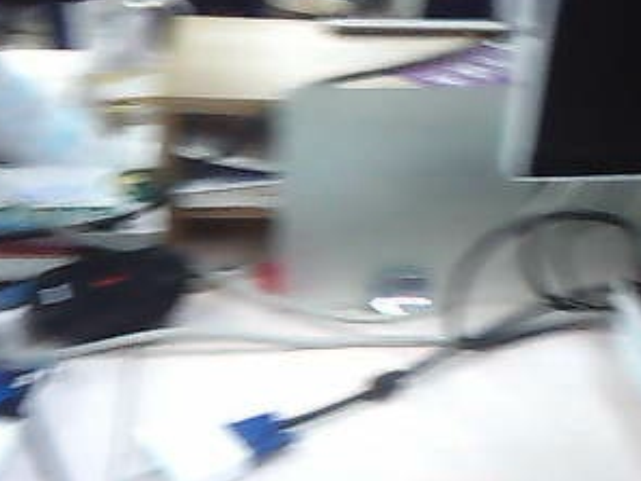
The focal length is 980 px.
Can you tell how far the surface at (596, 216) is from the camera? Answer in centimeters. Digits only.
65.6
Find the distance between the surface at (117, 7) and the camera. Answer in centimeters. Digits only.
96.0
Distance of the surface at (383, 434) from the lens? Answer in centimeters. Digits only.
57.1
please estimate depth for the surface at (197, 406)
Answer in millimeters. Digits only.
594
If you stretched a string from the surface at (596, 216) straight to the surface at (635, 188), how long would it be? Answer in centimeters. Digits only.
3.1
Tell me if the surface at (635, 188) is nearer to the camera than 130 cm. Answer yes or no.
Yes.
